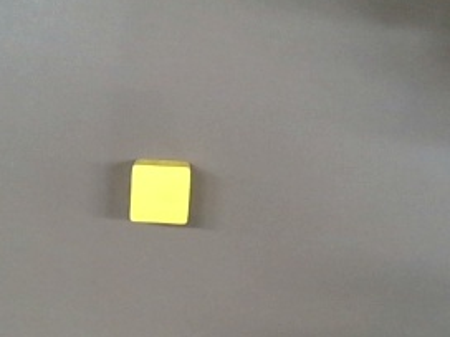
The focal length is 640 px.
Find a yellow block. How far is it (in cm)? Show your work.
Pixel: (159, 180)
Opposite edges: (158, 223), (162, 161)
Size in pixels = √((162 - 158)² + (223 - 161)²) = 62 px
True size ≈ 5.4 cm
Distance from the camera = focal length × true size / size in pixels = 640 × 5.4 / 62 = 55.7 cm
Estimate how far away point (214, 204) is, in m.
0.599
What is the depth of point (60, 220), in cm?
60.2
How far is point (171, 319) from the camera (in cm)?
61.5
